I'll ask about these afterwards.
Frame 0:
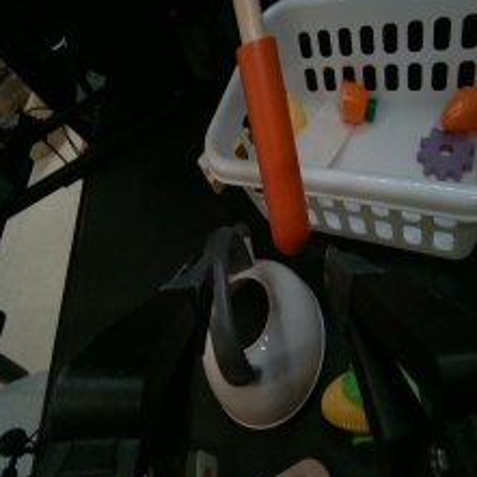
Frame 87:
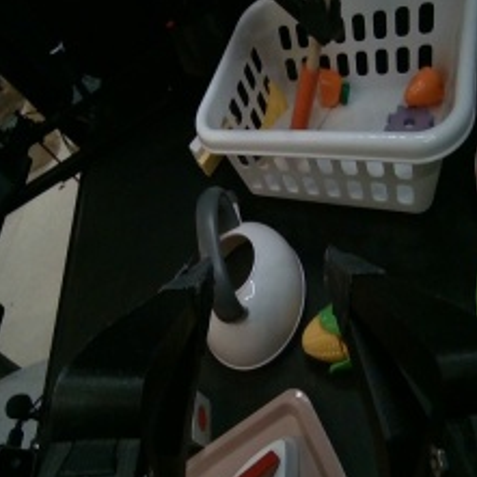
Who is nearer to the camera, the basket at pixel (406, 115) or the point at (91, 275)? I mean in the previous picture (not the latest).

the basket at pixel (406, 115)

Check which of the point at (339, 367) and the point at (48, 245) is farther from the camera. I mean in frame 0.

the point at (48, 245)

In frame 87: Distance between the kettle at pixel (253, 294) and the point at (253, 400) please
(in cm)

8.1 centimeters

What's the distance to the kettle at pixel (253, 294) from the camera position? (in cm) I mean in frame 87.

32.6 centimeters

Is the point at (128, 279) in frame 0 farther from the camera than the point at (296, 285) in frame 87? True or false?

true

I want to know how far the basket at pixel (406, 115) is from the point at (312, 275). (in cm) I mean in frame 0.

19.0 centimeters

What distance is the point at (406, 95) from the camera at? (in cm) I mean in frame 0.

39.1 centimeters

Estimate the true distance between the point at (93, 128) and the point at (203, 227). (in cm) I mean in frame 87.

54.3 centimeters

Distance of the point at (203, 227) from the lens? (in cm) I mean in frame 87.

30.6 centimeters

